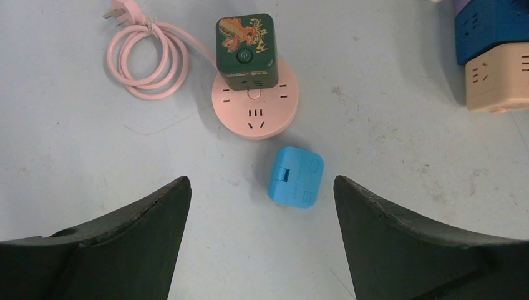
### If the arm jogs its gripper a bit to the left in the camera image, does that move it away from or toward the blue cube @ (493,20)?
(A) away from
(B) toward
A

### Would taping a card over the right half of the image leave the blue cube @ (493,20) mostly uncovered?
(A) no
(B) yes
A

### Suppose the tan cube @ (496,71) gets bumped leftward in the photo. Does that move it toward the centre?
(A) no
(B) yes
B

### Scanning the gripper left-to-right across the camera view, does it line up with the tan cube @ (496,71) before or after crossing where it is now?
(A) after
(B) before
A

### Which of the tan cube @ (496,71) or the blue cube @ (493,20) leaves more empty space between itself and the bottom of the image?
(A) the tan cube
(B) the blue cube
B

